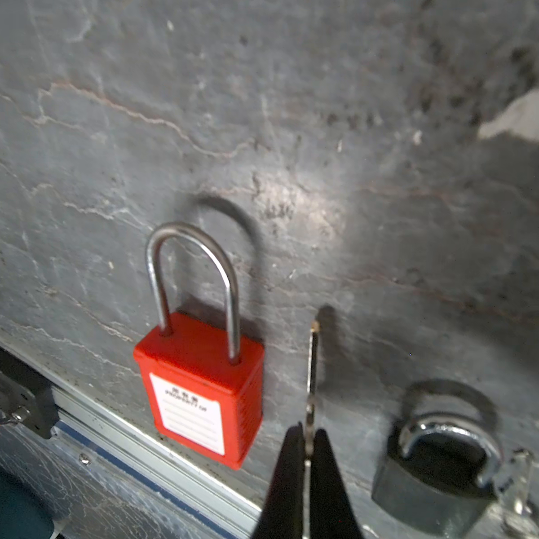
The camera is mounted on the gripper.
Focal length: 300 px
**If the steel shackle located at column 452, row 425 tows the padlock located at column 201, row 364 behind it, which way is the pair heading in the image, left or right?
Options: left | right**
right

**If the picture were reflected across its vertical centre line, is the padlock located at column 201, row 364 then to the left or right of the steel shackle located at column 452, row 425?
Options: right | left**
right

